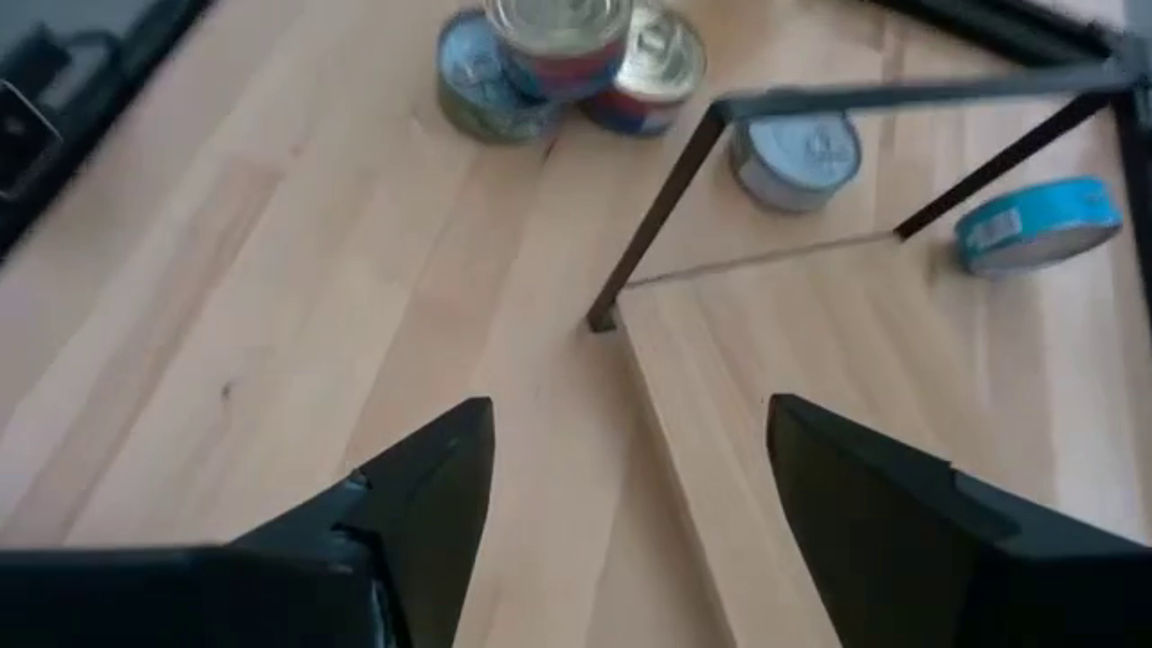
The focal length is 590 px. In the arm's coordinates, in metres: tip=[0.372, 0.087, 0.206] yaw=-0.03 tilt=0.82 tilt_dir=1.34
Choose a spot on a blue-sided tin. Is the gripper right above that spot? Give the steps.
Blue-sided tin: at (1053, 218)
Spot straight below the gripper: (510, 531)
Gap right in the picture ≈ 0.326 m
Gap up in the picture ≈ 0.186 m
Picture right, in the arm's axes = (cos(yaw), sin(yaw)) = (cos(-0.03), sin(-0.03)) = (1.000, -0.030)
Picture up, in the arm's axes = (-sin(yaw), cos(yaw)) = (0.030, 1.000)
Move = gap right * picture right + gap up * picture up = 0.326 * (1.000, -0.030) + 0.186 * (0.030, 1.000) = (0.332, 0.176) m
Goal = tip + move = (0.372, 0.087) + (0.332, 0.176) = (0.704, 0.263) m
Length of the move = sqrt(0.332^2 + 0.176^2) = 0.376 m
Lined up (within 0.02 m)? 0.376 >= 0.02, so no
